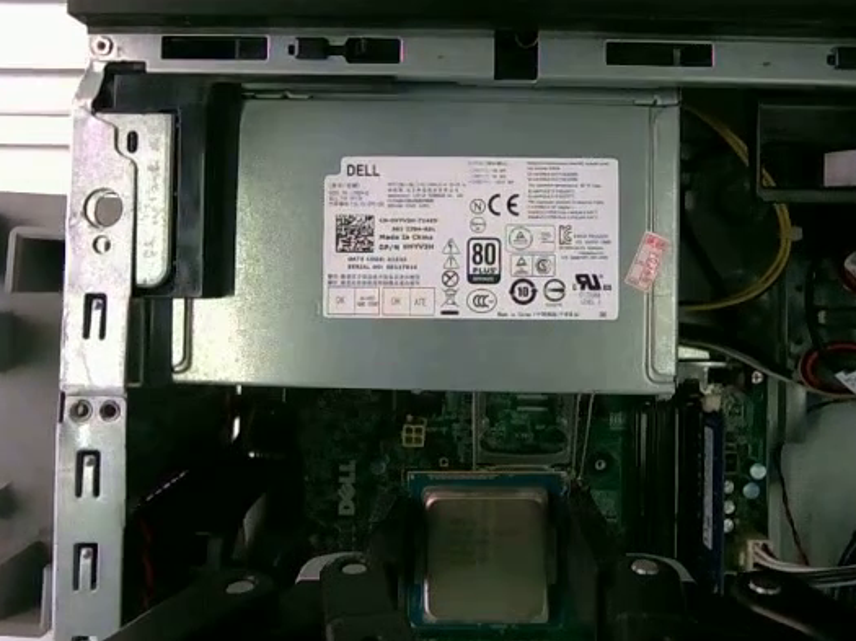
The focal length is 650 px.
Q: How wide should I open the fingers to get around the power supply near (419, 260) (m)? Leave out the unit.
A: 0.079
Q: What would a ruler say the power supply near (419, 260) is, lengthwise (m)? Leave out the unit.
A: 0.116
